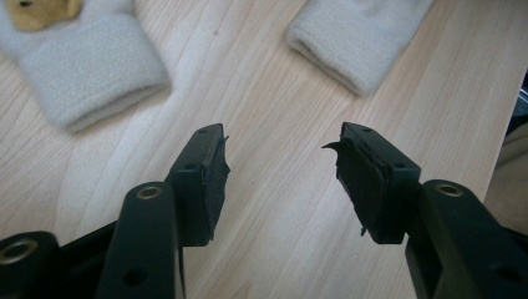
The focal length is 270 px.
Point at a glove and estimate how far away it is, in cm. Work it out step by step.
Location: (89, 60)
Endpoints: (24, 75), (135, 19)
Size in pixels = √((135 − 24)² + (75 − 19)²) = 124 px
True size ≈ 7.3 cm
Distance = focal length × true size ÷ size in pixels = 270 × 7.3 ÷ 124 = 15.9 cm
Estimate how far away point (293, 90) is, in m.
0.197
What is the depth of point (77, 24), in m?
0.168
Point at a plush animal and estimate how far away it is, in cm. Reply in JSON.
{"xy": [35, 14], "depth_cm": 16.0}
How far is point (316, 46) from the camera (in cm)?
19.6
